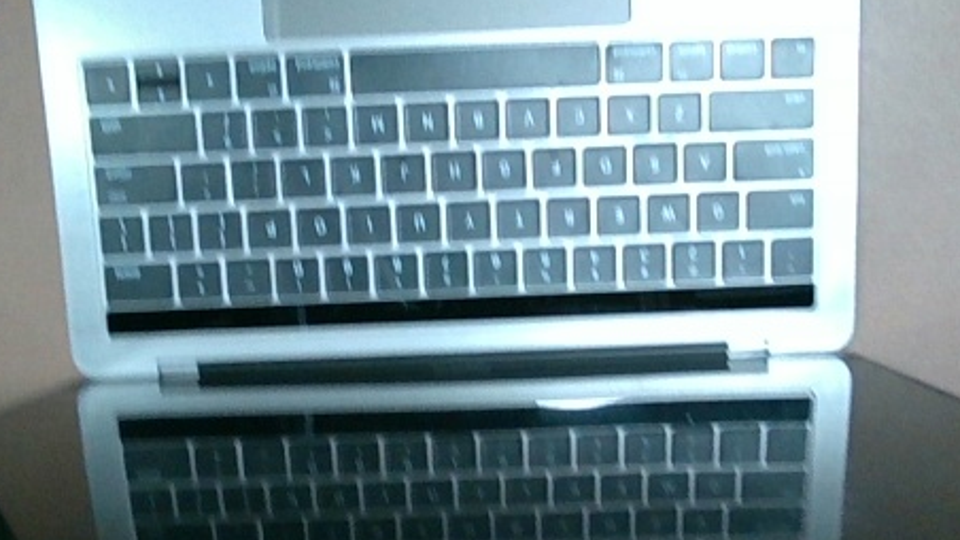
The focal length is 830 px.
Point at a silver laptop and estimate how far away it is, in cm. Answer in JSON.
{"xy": [410, 88], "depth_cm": 30.1}
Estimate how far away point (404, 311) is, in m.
0.313
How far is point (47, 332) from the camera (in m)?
0.320
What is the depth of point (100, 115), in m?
0.303
